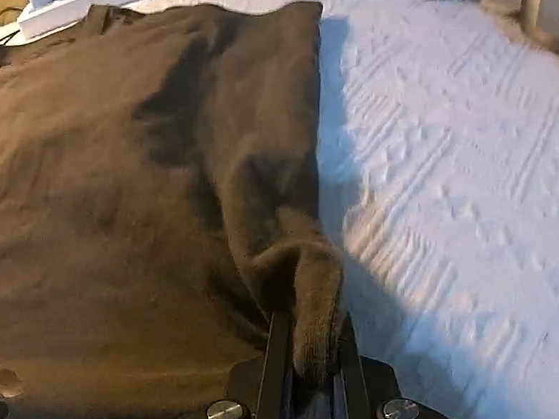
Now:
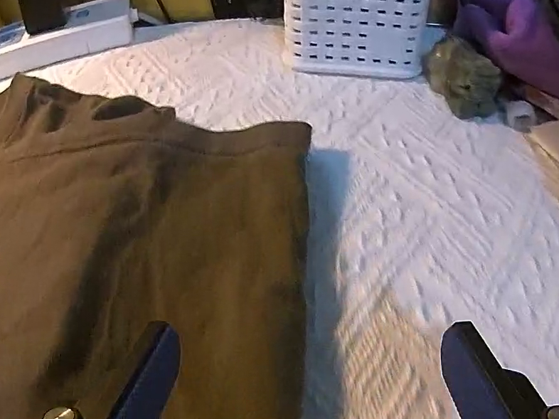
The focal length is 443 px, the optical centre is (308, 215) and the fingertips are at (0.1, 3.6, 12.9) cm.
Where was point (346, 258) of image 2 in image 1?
[349, 61]
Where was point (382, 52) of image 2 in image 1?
out of view
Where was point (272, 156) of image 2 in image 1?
[295, 17]
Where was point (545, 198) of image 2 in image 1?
[493, 31]
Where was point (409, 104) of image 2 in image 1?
out of view
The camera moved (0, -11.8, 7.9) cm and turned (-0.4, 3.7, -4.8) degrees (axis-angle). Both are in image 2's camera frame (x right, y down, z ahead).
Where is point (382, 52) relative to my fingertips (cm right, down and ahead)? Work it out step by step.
In image 1: out of view, so can't triangulate
Depth by eye ≈ 27.7 cm
Right of the camera ≈ 4.9 cm
Down from the camera ≈ -10.9 cm
From the fingertips = (right, down, depth) − fingertips = (4.9, -10.9, 27.7) − (0.1, 3.6, 12.9) = (4.8, -14.5, 14.8) cm
Is that point where the fingertips would close? no
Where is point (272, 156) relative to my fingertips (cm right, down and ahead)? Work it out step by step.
In image 1: (295, 17)
Lens distortion: too large to triangulate
Depth by eye ≈ 21.9 cm
Right of the camera = (x − centre x) × depth ÷ focal length = (272 − 308) × 21.9 ÷ 443 = -1.8 cm
Down from the camera = (y − centre y) × depth ÷ focal length = (156 − 215) × 21.9 ÷ 443 = -2.9 cm
From the fingertips = (right, down, depth) − fingertips = (-1.8, -2.9, 21.9) − (0.1, 3.6, 12.9) = (-1.9, -6.5, 9.0) cm
Is that point where the fingertips would close? no
